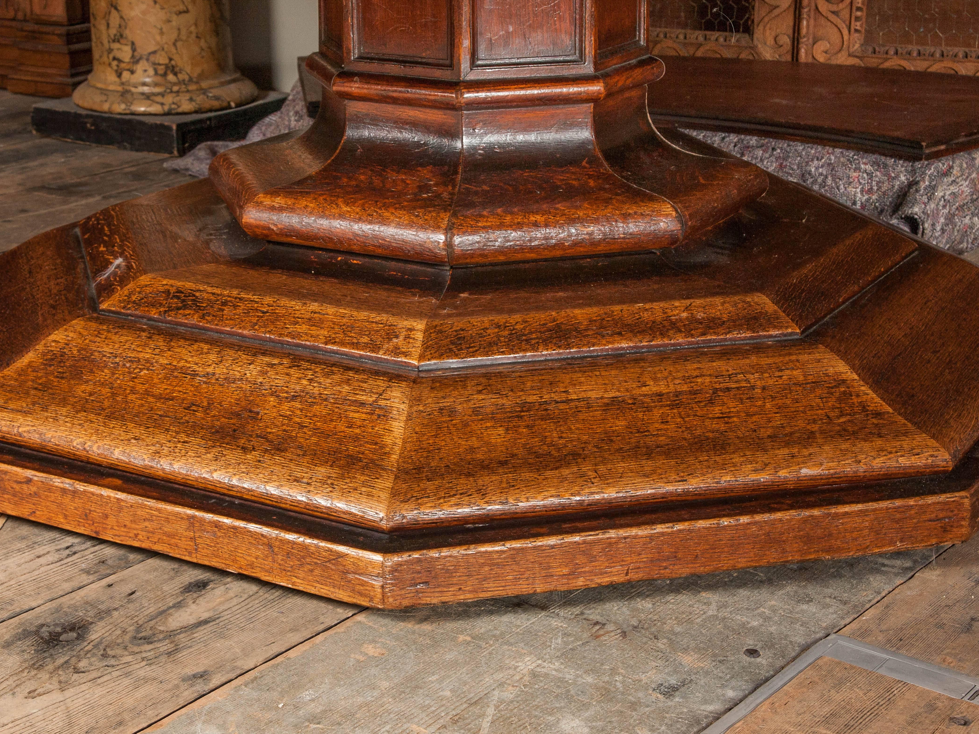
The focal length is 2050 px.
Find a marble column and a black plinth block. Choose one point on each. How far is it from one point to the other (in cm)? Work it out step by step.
Marble column: at (157, 13), depth ≈ 302.6 cm
Black plinth block: at (152, 126), depth ≈ 301.4 cm
Gap in the image plane ≈ 16.8 cm
Depth gap = 302.6 − 301.4 = 1.2 cm
Total distance = √(gap in the image plane² + depth gap²) = √(16.8² + 1.2²) = 16.8 cm
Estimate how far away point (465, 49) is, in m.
1.749
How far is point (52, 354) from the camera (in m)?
1.696
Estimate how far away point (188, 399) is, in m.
1.638
